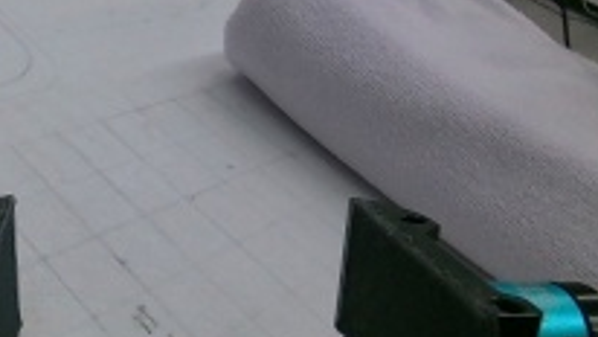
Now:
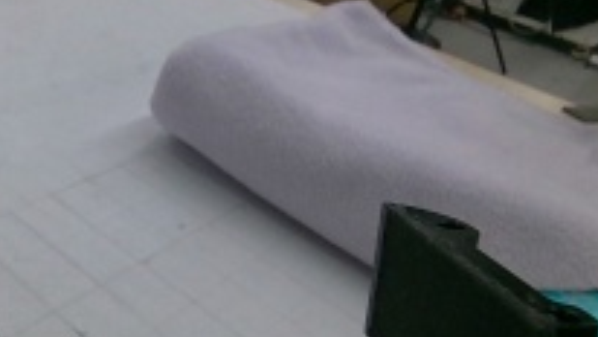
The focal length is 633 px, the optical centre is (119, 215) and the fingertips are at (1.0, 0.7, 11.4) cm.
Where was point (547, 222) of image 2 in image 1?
out of view
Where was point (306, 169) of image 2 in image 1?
[374, 121]
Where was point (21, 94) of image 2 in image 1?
[77, 17]
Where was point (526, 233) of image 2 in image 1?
out of view
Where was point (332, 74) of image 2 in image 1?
[419, 31]
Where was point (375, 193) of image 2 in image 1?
[445, 152]
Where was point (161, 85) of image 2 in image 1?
[235, 21]
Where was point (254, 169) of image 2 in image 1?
[316, 117]
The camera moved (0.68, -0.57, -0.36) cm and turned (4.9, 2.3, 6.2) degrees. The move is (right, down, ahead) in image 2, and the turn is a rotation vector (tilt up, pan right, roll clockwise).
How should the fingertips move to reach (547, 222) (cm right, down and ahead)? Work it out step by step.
In image 1: out of view, so can't triangulate
Depth ≈ 19.5 cm
Right of the camera = (x - centre x) · depth / focal length = (547 - 119) · 19.5 / 633 = 13.2 cm
Down from the camera = (y - centre y) · depth / focal length = (222 - 215) · 19.5 / 633 = 0.2 cm
Offset = (right, down, depth) - fingertips = (13.2, 0.2, 19.5) - (1.0, 0.7, 11.4) = (12.2, -0.5, 8.1) cm
Between the fingers? no
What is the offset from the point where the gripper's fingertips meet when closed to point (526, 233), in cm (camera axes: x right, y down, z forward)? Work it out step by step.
In image 1: out of view, so can't triangulate
Depth ≈ 19.8 cm
Right of the camera ≈ 12.9 cm
Down from the camera ≈ 0.6 cm
Offset = (right, down, depth) - fingertips = (12.9, 0.6, 19.8) - (1.0, 0.7, 11.4) = (11.9, -0.1, 8.4) cm
Between the fingers? no
